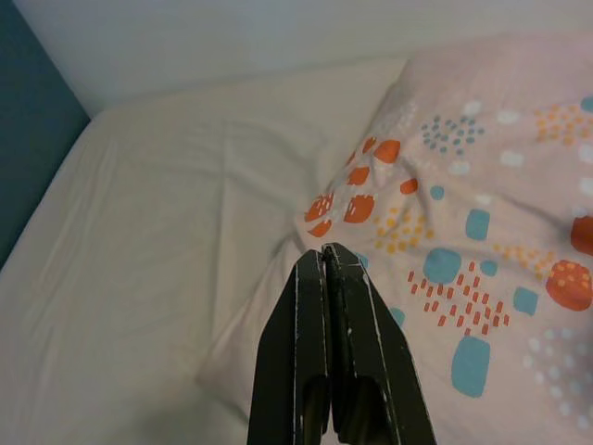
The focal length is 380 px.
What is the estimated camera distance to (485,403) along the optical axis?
9.52 inches

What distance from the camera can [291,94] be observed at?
76.8cm

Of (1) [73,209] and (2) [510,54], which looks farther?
(1) [73,209]

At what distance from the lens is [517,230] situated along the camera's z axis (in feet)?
0.945

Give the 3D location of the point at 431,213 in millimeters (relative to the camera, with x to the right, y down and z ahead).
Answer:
(110, -7, 317)

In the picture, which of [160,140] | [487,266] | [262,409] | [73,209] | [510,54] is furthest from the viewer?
[160,140]

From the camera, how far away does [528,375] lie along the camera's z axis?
24.5 centimetres

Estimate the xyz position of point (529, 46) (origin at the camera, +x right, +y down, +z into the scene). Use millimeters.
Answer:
(262, -200, 432)

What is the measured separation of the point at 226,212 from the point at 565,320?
17.51 inches

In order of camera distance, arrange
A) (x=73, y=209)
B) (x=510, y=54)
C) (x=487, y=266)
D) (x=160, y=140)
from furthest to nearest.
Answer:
(x=160, y=140) → (x=73, y=209) → (x=510, y=54) → (x=487, y=266)

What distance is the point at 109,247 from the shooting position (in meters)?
0.588

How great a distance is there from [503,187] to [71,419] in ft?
1.659

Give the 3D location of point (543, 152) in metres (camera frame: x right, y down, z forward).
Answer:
(0.206, -0.059, 0.320)

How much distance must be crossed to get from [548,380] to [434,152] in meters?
0.209

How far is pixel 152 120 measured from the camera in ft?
2.608

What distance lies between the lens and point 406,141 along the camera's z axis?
15.31 inches

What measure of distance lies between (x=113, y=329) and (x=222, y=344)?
0.704ft

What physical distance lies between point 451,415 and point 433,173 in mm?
197

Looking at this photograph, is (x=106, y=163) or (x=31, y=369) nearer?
(x=31, y=369)

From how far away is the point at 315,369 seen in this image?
0.067m

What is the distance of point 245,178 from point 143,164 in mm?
227

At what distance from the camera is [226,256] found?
0.527 metres

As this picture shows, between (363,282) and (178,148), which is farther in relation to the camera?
(178,148)
